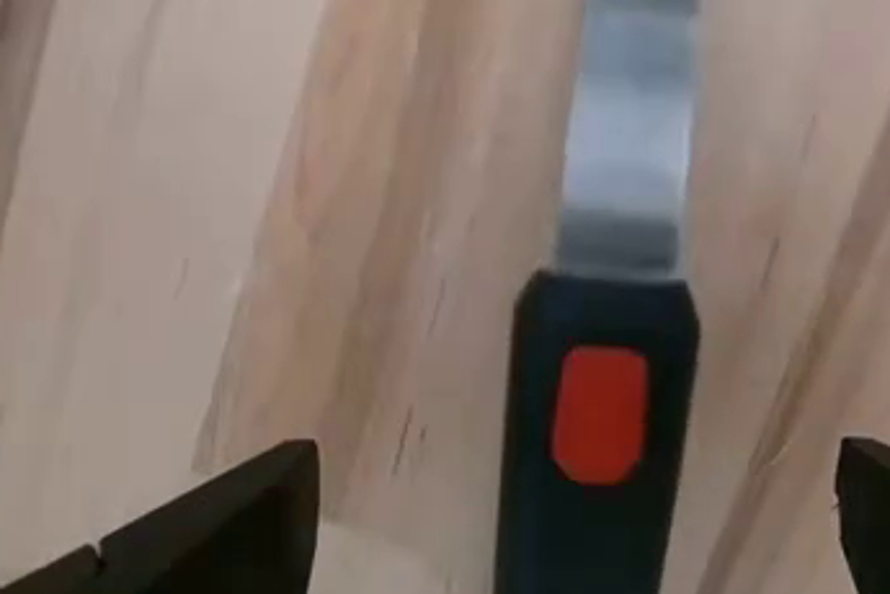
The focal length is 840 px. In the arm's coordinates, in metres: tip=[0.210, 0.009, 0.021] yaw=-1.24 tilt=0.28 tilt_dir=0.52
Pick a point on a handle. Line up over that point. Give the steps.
Handle: at (607, 334)
Where the gripper would land: (583, 474)
Gap right in the picture ≈ 0.003 m
Gap up in the picture ≈ 0.019 m
Picture right, in the arm's axes = (cos(yaw), sin(yaw)) = (cos(-1.24), sin(-1.24)) = (0.325, -0.946)
Picture up, in the arm's axes = (-sin(yaw), cos(yaw)) = (0.946, 0.325)
Move = gap right × picture right + gap up × picture up = 0.003 × (0.325, -0.946) + 0.019 × (0.946, 0.325) = (0.019, 0.003) m
Goal = tip + move = (0.210, 0.009) + (0.019, 0.003) = (0.229, 0.012) m
Length of the move = √(0.019² + 0.003²) = 0.019 m
Lined up to begin with (within 0.02 m)? 0.019 < 0.02, so yes
